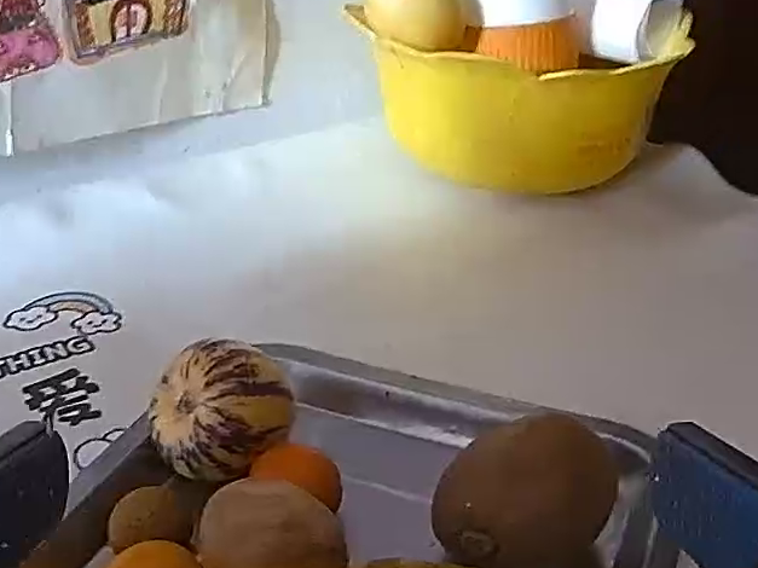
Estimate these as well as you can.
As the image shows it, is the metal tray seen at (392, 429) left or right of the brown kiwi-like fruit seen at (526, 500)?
Left.

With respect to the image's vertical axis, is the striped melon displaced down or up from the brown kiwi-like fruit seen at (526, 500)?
Up.

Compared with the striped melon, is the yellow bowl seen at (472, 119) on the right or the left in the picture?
Right.

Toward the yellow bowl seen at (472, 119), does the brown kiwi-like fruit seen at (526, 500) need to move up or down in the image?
Up.

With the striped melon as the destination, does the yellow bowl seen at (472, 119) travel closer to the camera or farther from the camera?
Closer.

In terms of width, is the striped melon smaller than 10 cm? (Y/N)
Y.

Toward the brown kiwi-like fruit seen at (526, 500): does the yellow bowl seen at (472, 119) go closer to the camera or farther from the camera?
Closer.

